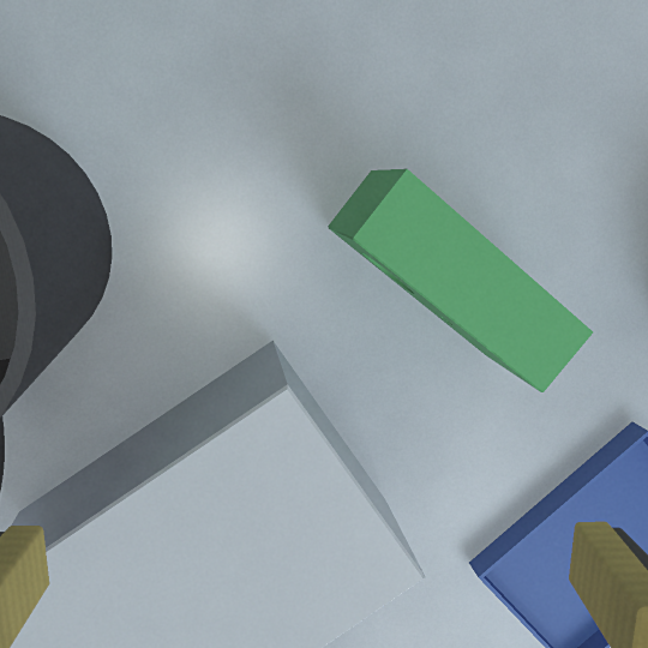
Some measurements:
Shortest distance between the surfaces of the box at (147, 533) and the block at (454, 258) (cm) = 4
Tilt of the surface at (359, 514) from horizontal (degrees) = 0
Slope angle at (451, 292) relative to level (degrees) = 0
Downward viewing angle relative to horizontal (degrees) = 74
